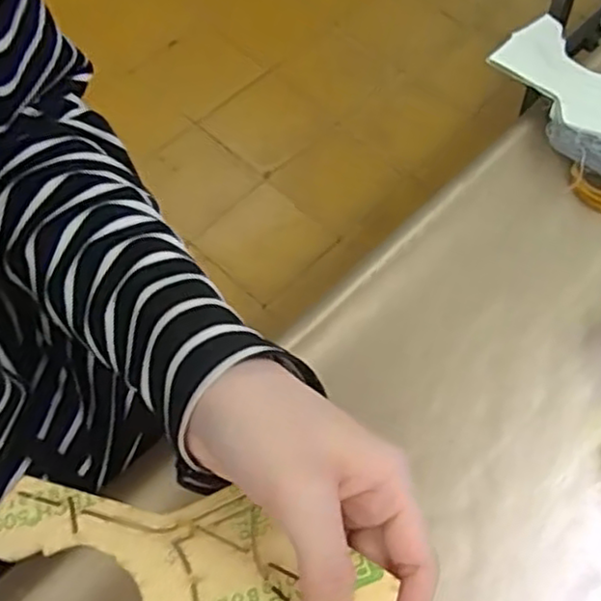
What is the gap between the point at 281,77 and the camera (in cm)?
147.3

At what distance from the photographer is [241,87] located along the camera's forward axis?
146.2 cm

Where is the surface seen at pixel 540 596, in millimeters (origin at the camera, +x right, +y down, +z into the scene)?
(127, 157, 332)

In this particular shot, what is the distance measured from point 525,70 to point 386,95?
0.987 meters

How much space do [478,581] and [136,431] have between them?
23.1cm

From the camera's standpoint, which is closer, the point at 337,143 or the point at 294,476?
the point at 294,476

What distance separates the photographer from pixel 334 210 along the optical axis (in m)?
1.235

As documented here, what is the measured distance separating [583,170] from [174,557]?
1.143ft

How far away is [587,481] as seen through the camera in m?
0.356

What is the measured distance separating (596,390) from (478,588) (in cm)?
13.7

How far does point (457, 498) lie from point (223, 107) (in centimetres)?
117.2

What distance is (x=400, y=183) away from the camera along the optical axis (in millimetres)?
1243

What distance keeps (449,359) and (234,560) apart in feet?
0.639

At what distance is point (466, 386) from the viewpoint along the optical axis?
399 mm

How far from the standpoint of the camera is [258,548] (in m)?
0.268

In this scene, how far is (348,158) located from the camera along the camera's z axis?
1.325m

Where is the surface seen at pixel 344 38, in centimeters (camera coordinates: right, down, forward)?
(10.8, -54.9, 150.5)

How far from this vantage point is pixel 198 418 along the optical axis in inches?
10.15

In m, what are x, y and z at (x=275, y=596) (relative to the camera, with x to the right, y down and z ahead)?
(-0.008, 0.113, 0.255)
